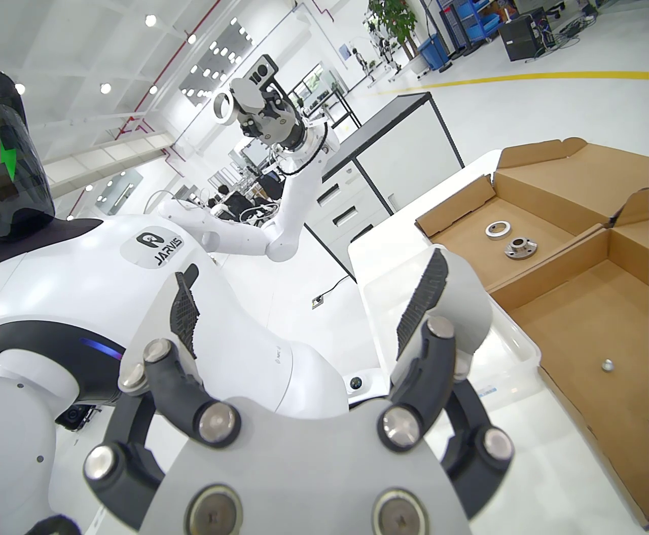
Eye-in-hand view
Measured from the camera, the closer of the spot at pixel (x=514, y=20) and the spot at pixel (x=397, y=164) is the spot at pixel (x=397, y=164).
From the lens, the spot at pixel (x=418, y=308) is about 0.09 m away.
The distance from the camera to the spot at pixel (x=360, y=36) is 4.43 m.
Taking depth into account, the spot at pixel (x=371, y=373) and the spot at pixel (x=418, y=308) are 0.97 m apart.
Looking through the camera, the spot at pixel (x=331, y=292) is about 2.30 m away.
Looking at the spot at pixel (x=163, y=169) and the spot at pixel (x=371, y=373), the camera sits closer to the spot at pixel (x=371, y=373).
As the crow flies, the spot at pixel (x=397, y=164) to the spot at pixel (x=360, y=36) is 5.27 m.
